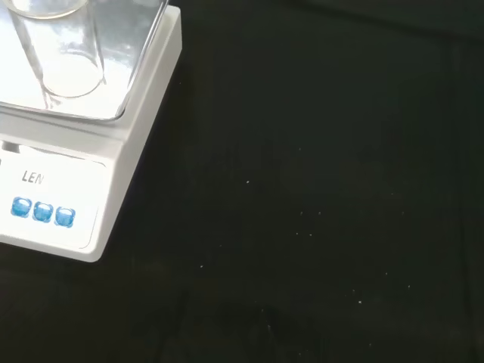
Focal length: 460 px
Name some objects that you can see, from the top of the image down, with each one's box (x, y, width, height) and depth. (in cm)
- white digital scale: [0, 0, 182, 262]; 34.2 cm
- clear glass beaker: [3, 0, 101, 98]; 31.1 cm

